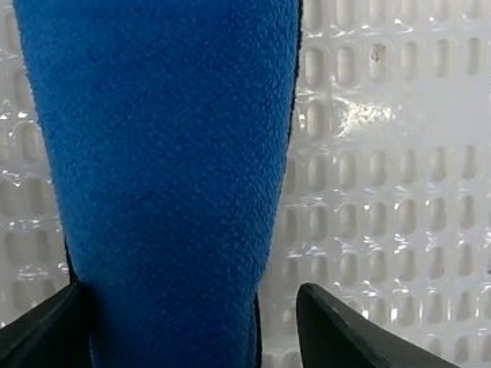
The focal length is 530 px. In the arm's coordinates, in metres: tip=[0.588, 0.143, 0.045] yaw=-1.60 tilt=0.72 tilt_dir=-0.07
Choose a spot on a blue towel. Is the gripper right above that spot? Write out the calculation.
Blue towel: pixel (157, 4)
Spot straight below the gripper: (192, 294)
Offset right in the picture ≈ -0.007 m
Offset up in the picture ≈ 0.067 m
Picture right, in the arm's axes = (cos(yaw), sin(yaw)) = (cos(-1.60), sin(-1.60)) = (-0.029, -1.000)
Picture up, in the arm's axes = (-sin(yaw), cos(yaw)) = (1.000, -0.029)
Move = offset right × picture right + offset up × picture up = -0.007 × (-0.029, -1.000) + 0.067 × (1.000, -0.029) = (0.067, 0.005) m
Goal = tip + move = (0.588, 0.143) + (0.067, 0.005) = (0.655, 0.148) m
Distance to move = √(0.067² + 0.005²) = 0.067 m
Lined up (within 0.02 m)? 0.067 ≥ 0.02, so no
